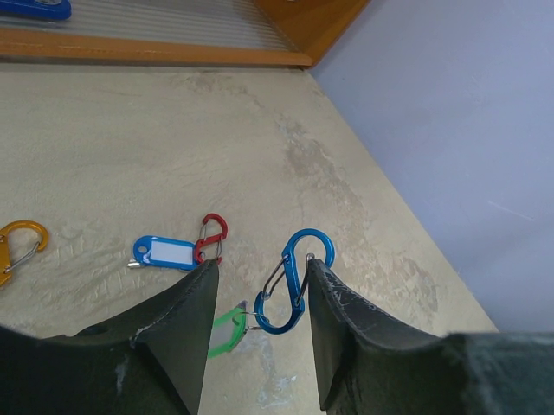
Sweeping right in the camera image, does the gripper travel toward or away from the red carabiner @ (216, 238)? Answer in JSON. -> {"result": "away from"}
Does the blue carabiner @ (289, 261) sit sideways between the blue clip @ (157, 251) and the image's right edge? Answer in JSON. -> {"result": "yes"}
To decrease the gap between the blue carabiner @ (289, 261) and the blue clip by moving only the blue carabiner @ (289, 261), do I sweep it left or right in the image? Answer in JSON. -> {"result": "left"}
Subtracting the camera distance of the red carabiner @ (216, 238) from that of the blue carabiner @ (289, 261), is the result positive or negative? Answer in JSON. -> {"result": "negative"}
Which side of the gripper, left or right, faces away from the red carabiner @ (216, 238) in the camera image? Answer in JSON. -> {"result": "right"}
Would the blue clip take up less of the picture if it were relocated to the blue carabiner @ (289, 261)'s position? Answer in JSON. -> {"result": "no"}
